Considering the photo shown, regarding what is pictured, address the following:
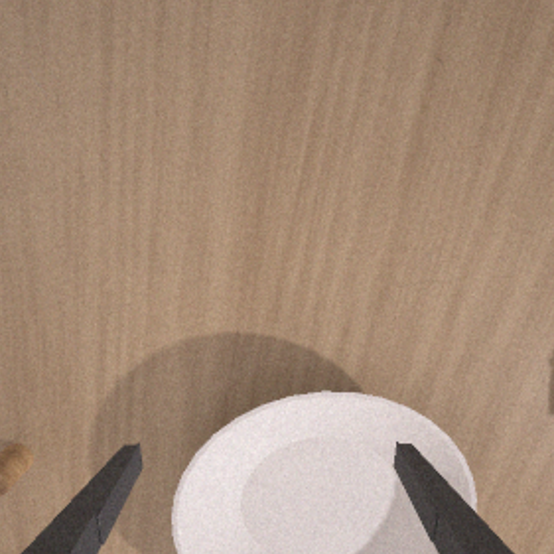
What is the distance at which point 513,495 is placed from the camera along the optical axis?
0.243 metres

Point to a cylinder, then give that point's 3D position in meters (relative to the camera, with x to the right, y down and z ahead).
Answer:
(4,470), at (-0.151, 0.108, 0.209)

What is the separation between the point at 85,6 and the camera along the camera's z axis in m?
0.204

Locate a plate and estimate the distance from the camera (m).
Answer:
(314, 513), 0.238 m

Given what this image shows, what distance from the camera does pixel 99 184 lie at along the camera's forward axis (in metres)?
0.213

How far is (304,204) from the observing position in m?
0.216

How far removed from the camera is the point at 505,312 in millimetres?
226

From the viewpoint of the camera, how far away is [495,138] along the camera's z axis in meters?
0.214

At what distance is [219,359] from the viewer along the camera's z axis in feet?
0.743

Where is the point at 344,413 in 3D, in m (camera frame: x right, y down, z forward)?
(0.038, 0.078, 0.216)

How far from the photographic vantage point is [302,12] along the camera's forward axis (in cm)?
20.6
